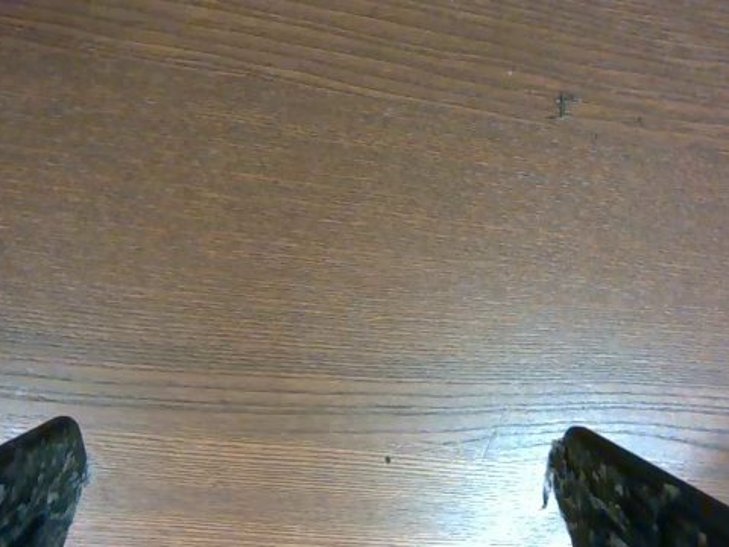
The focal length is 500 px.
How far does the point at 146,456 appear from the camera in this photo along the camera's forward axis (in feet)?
0.781

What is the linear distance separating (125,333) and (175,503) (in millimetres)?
92

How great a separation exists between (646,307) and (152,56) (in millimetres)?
277

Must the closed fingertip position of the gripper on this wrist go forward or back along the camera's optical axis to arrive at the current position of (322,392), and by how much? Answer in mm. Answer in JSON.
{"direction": "forward", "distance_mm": 154}

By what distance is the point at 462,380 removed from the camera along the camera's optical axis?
26.1 centimetres

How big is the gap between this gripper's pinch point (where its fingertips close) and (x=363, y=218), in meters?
0.158

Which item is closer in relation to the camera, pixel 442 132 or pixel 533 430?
pixel 442 132

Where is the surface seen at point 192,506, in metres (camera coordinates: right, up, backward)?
(-0.088, -0.120, -0.246)

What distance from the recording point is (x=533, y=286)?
0.852 ft

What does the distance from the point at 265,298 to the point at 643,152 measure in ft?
0.673

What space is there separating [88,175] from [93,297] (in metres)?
0.056

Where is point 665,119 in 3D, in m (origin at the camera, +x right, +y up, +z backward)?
(0.152, 0.078, -0.259)

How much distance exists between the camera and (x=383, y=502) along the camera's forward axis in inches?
10.35

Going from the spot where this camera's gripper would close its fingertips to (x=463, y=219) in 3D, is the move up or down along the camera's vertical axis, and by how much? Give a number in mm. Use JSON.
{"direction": "up", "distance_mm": 61}

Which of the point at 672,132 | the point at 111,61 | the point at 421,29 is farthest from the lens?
the point at 672,132

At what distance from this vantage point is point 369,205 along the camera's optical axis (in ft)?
0.787

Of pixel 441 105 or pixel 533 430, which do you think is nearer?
pixel 441 105

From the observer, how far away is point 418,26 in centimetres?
23.2

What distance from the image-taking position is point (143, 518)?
0.242m

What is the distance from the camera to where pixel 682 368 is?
0.281 metres

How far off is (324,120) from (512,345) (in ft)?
0.488

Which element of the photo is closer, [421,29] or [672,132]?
[421,29]

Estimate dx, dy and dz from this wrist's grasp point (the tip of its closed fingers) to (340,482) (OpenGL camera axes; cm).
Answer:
(-0.5, -7.6, -16.2)

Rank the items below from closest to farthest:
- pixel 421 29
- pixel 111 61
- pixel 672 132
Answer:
pixel 111 61
pixel 421 29
pixel 672 132

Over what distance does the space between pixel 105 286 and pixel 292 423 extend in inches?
4.45

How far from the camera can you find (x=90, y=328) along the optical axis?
0.225m

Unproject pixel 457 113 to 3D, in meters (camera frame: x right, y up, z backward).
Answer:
(0.045, 0.077, -0.241)
